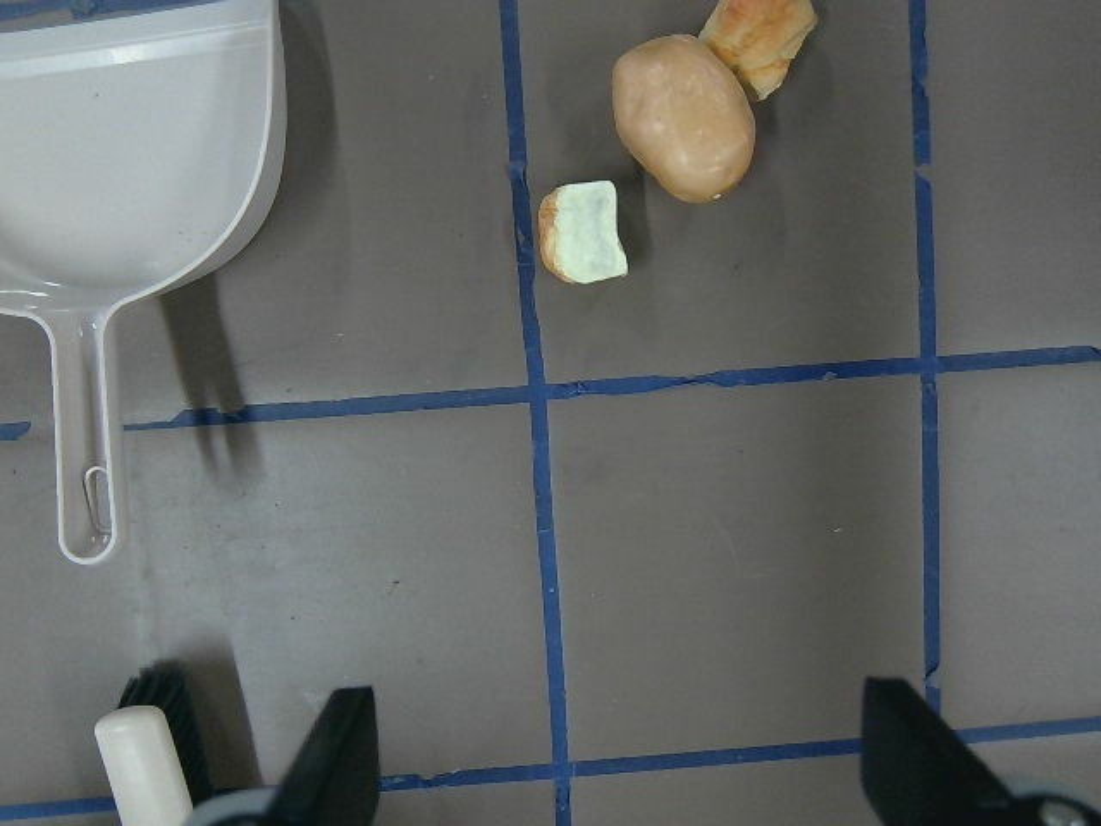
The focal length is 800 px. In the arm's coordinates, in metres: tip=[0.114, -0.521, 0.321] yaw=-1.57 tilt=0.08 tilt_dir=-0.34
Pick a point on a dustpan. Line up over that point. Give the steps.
Dustpan: pixel (143, 121)
Going straight down, the gripper lands at: (562, 488)
Offset right in the picture: about -0.234 m
Offset up in the picture: about 0.217 m
Picture right, in the arm's axes = (cos(yaw), sin(yaw)) = (cos(-1.57), sin(-1.57)) = (0.001, -1.000)
Picture up, in the arm's axes = (-sin(yaw), cos(yaw)) = (1.000, 0.001)
Move = offset right * picture right + offset up * picture up = -0.234 * (0.001, -1.000) + 0.217 * (1.000, 0.001) = (0.217, 0.234) m
Target = tip + move = (0.114, -0.521) + (0.217, 0.234) = (0.331, -0.287) m
Distance to move = sqrt(0.217^2 + 0.234^2) = 0.319 m
Lined up before the move (within 0.02 m)? 0.319 >= 0.02, so no
